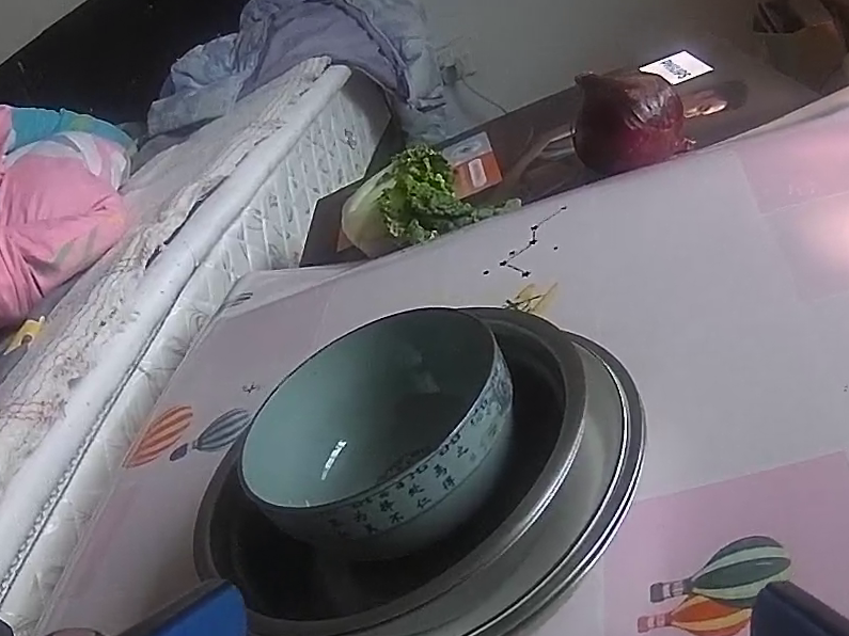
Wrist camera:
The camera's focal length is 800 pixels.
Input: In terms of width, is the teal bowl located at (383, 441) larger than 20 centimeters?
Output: No.
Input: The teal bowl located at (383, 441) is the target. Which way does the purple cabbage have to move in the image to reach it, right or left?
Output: left
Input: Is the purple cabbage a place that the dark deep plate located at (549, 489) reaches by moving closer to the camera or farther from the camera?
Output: farther
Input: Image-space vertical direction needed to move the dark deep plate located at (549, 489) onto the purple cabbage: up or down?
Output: up
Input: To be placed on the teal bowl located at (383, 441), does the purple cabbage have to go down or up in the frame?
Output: down
